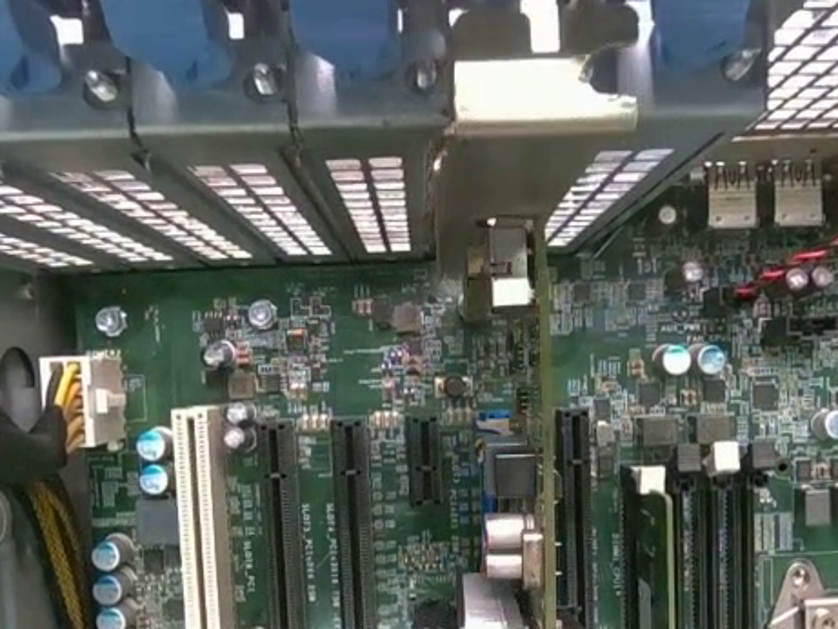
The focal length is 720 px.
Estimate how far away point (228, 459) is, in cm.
20.0
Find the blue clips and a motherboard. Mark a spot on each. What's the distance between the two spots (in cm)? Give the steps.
Blue clips: at (148, 22), depth ≈ 7.8 cm
Motherboard: at (344, 348), depth ≈ 20.1 cm
Difference in the image plane ≈ 2.5 cm
Depth difference = 20.1 - 7.8 = 12.3 cm
Straight-line distance = √(difference in the image plane² + depth difference²) = √(2.5² + 12.3²) = 12.6 cm
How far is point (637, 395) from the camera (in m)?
0.204
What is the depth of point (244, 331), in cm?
20.0
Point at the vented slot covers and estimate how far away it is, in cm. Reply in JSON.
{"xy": [264, 204], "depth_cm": 13.0}
